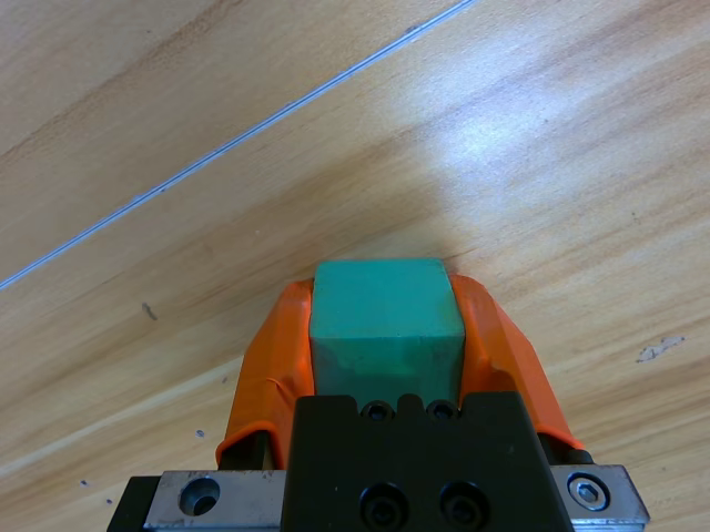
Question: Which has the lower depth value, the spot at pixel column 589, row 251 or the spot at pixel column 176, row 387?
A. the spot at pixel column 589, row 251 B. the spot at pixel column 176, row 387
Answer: A.

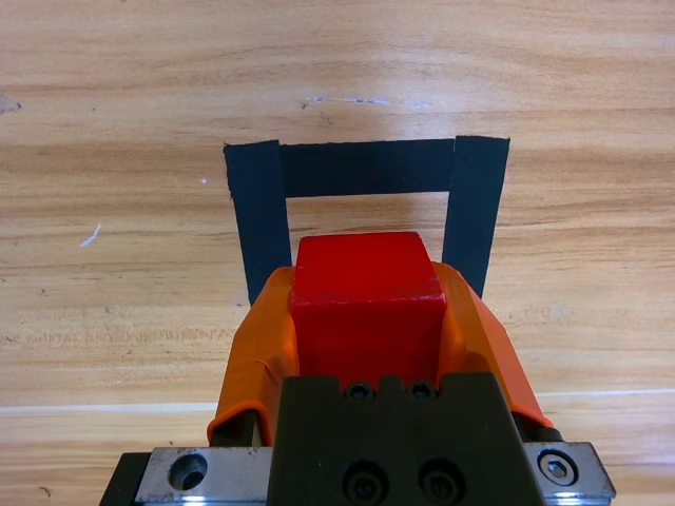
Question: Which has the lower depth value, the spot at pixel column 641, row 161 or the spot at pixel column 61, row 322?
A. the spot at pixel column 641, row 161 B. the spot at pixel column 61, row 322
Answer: A.

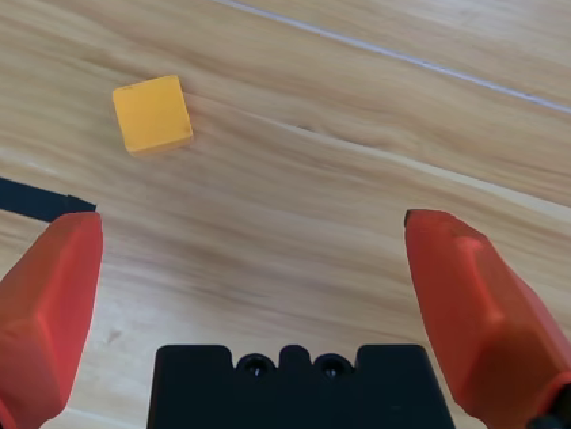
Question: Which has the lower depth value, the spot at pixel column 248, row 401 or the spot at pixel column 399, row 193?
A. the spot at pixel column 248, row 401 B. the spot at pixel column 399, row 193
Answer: A.

